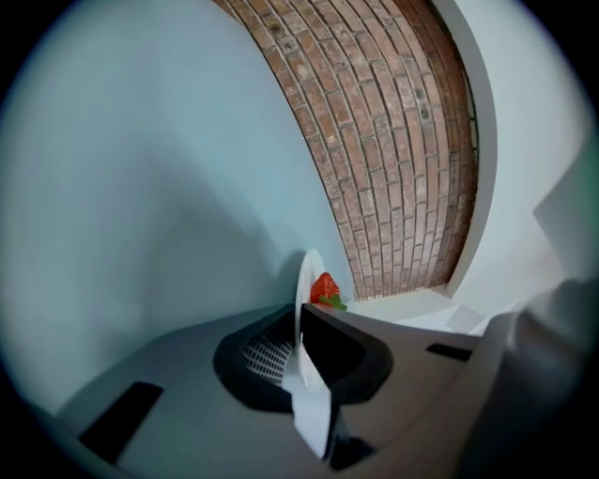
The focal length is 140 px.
Input: Okay, the point at [344, 229] versus the point at [408, 176]: which one's closer to the camera?
Output: The point at [408, 176] is closest.
Input: please estimate depth for the point at [385, 164]
Output: 16.6 inches.
Input: What's the distance from my viewpoint to the point at [209, 189]?
Output: About 3.2 inches from the camera.
Input: Does the camera see the point at [412, 262] from a shorter distance than the point at [187, 151]? (yes/no)
Output: No.
Input: Please tell me the depth of the point at [383, 120] as seen from the camera.
Output: Depth: 13.2 inches.
Input: How far is it from the point at [412, 262] over to the point at [187, 151]?
Output: It comes to 37.4 inches.
